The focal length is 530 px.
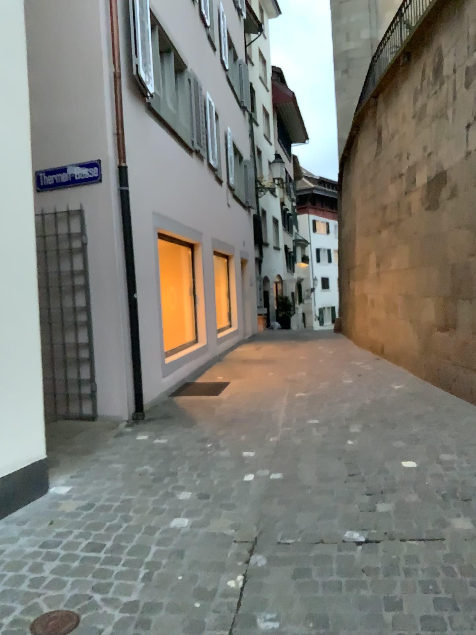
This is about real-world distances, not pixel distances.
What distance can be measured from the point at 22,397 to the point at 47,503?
0.65 meters

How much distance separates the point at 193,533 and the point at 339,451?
152cm

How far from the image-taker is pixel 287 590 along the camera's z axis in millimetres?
2273

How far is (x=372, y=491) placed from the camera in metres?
3.20

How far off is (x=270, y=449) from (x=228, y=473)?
591 millimetres

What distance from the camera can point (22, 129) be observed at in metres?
3.23

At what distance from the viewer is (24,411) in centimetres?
320

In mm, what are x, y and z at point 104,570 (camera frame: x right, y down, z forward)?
(-615, 1203, 2461)

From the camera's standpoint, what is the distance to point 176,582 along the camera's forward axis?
237cm

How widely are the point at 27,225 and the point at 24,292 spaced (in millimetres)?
404

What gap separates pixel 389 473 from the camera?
11.3ft

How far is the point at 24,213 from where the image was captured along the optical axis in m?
3.20

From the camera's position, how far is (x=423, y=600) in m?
2.14

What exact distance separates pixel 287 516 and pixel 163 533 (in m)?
0.69

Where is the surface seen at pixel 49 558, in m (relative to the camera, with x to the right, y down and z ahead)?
(-0.90, 1.19, 2.56)

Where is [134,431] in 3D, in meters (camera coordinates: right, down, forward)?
(-0.93, 1.09, 4.77)

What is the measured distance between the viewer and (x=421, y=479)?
332 cm
